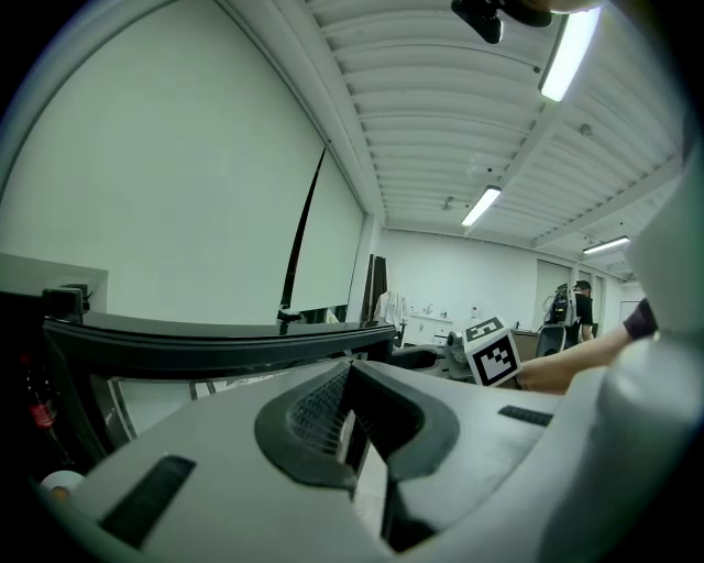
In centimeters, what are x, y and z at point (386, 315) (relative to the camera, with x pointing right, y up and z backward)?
(59.5, -54.4, -262.2)

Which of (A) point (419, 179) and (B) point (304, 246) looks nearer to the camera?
(B) point (304, 246)

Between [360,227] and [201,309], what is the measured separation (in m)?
2.676

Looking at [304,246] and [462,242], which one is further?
[462,242]

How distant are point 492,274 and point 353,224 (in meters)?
3.245

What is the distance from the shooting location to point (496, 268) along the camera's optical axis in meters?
3.032

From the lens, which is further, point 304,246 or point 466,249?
point 466,249

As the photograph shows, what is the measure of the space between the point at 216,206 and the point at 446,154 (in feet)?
7.900

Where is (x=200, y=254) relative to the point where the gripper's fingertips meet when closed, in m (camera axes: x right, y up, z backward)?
(-0.775, 0.193, -0.569)

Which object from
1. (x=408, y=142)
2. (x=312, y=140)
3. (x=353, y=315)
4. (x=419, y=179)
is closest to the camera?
(x=312, y=140)

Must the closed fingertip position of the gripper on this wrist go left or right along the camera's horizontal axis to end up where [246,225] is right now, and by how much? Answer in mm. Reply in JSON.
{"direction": "left", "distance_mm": 661}

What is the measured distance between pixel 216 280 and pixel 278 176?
2.789ft

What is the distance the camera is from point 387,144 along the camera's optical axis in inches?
66.01

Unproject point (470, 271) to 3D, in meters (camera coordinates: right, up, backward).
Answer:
(2.665, 0.233, -3.207)

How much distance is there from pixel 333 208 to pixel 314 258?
707mm

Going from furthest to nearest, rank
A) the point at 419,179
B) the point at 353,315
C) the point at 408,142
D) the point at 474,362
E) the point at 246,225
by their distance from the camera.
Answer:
the point at 353,315 > the point at 419,179 > the point at 408,142 > the point at 246,225 > the point at 474,362

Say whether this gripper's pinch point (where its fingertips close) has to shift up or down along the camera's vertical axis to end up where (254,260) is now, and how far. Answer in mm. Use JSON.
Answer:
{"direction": "up", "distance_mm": 202}

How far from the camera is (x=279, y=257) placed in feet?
4.220

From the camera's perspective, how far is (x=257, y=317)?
3.845 ft

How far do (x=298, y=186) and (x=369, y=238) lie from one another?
191.8 centimetres

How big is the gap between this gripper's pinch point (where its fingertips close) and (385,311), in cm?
264.2

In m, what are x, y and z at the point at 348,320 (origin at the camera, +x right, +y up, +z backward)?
(-0.033, -0.721, -3.005)

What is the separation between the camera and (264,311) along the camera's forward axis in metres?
1.234

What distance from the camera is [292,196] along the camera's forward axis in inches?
48.96

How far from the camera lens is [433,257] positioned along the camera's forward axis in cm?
348.1

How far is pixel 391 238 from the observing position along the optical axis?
3810 millimetres

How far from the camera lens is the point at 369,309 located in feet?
9.901
